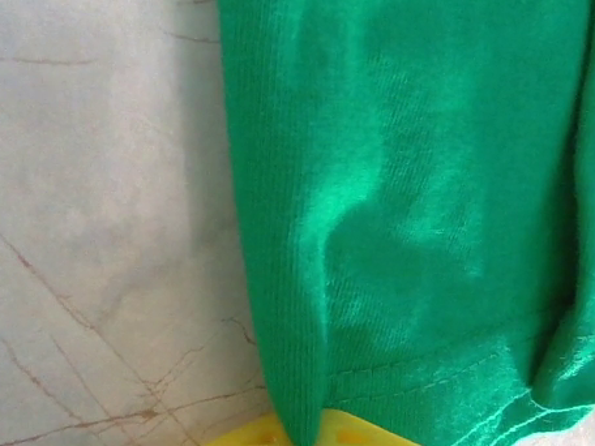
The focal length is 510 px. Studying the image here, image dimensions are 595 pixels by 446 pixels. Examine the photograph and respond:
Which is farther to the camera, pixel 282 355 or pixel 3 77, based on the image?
pixel 282 355

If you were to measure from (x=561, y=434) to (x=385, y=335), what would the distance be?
0.086 metres

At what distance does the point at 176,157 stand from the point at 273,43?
0.071 ft

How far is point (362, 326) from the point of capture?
9.3 centimetres

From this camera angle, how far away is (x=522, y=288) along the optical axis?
11.7 cm

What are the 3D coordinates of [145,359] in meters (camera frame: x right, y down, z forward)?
(-0.023, 0.021, 0.078)

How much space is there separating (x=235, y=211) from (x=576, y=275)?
9.1 centimetres

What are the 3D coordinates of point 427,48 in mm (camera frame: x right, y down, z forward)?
(22, -30, 89)

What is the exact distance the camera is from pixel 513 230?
111mm

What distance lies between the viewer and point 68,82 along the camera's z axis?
0.214 ft

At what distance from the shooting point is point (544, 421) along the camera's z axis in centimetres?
12.9

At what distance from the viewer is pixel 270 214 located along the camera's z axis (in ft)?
0.262

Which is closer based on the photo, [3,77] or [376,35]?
[3,77]

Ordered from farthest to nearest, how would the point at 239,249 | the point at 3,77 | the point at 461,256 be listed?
the point at 461,256 > the point at 239,249 > the point at 3,77

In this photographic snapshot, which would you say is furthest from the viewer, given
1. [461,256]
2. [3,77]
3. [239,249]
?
[461,256]

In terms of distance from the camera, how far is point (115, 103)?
6.8 centimetres

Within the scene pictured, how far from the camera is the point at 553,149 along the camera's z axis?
0.371 ft

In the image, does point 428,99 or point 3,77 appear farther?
point 428,99

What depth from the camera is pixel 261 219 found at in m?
0.080

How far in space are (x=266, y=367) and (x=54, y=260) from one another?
3.6cm

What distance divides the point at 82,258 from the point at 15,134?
0.018m

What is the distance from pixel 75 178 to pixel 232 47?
0.092ft

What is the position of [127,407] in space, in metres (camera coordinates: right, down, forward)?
(-0.026, 0.029, 0.078)
